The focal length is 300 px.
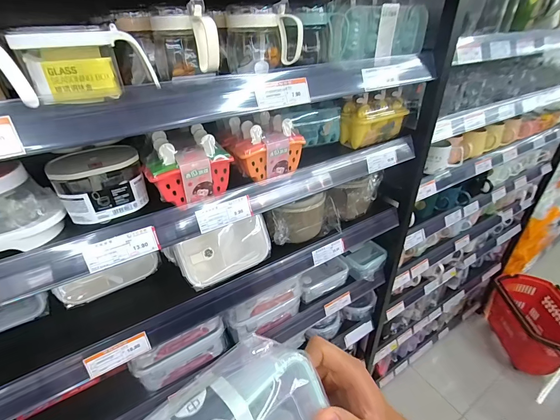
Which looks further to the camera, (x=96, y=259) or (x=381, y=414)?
(x=96, y=259)

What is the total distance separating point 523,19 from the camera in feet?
2.624

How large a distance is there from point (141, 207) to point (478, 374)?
82.49 inches

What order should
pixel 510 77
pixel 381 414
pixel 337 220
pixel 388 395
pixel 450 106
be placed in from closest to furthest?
pixel 381 414, pixel 337 220, pixel 450 106, pixel 510 77, pixel 388 395

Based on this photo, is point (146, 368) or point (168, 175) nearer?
point (168, 175)

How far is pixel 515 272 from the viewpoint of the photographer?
1.777 m

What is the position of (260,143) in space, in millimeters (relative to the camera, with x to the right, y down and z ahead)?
(-33, -113, 505)

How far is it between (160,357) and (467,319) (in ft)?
6.132

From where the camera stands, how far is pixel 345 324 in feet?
3.402

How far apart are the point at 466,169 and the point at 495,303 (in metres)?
1.170

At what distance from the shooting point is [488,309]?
1.834 m

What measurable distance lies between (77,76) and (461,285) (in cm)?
179.8

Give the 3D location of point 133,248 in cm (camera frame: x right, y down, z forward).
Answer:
(-21.3, 5.6, 43.1)

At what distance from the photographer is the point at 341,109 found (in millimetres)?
672

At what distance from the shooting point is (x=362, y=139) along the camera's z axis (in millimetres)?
662

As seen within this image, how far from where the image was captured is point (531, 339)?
138.0cm

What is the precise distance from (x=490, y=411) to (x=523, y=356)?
0.417 meters

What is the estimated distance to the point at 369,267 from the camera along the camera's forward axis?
35.06 inches

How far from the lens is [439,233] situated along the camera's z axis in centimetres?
112.1

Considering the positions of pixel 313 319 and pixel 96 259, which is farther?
pixel 313 319

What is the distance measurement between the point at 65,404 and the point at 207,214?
569 mm

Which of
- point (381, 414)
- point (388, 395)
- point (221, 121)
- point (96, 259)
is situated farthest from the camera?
point (388, 395)

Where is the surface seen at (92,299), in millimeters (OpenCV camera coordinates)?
(-362, 172, 572)
